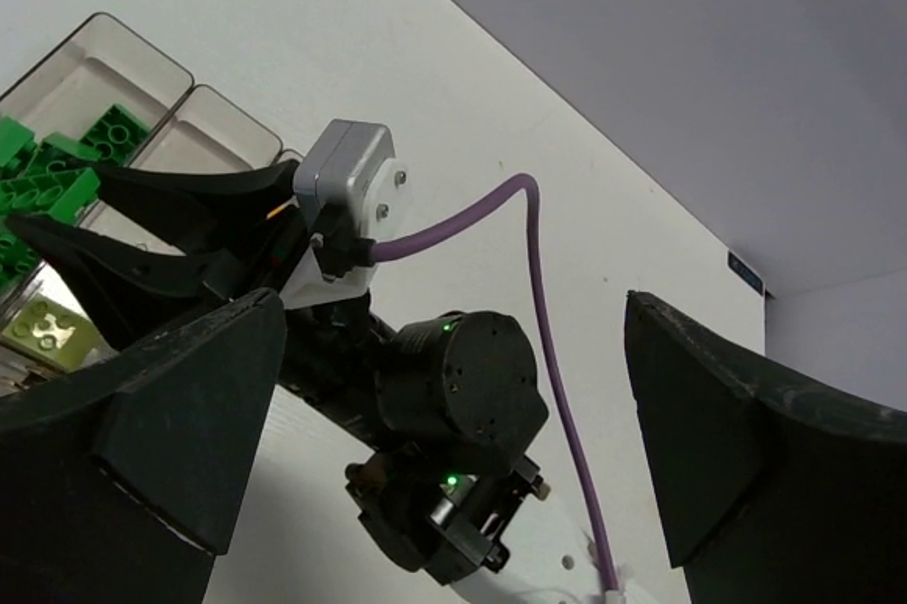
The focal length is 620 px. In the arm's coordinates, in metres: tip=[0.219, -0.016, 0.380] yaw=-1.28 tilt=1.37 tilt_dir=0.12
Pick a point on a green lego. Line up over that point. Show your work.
Green lego: pixel (119, 131)
Spot straight below the gripper: (111, 433)
Gap right in the picture: about -0.047 m
Gap up in the picture: about 0.209 m
Picture right, in the arm's axes = (cos(yaw), sin(yaw)) = (cos(-1.28), sin(-1.28)) = (0.287, -0.958)
Picture up, in the arm's axes = (-sin(yaw), cos(yaw)) = (0.958, 0.287)
Move = gap right * picture right + gap up * picture up = -0.047 * (0.287, -0.958) + 0.209 * (0.958, 0.287) = (0.187, 0.105) m
New position = tip + move = (0.219, -0.016) + (0.187, 0.105) = (0.406, 0.089) m
Distance to move = sqrt(0.187^2 + 0.105^2) = 0.214 m
Lined up to begin with (within 0.02 m)? 0.214 >= 0.02, so no
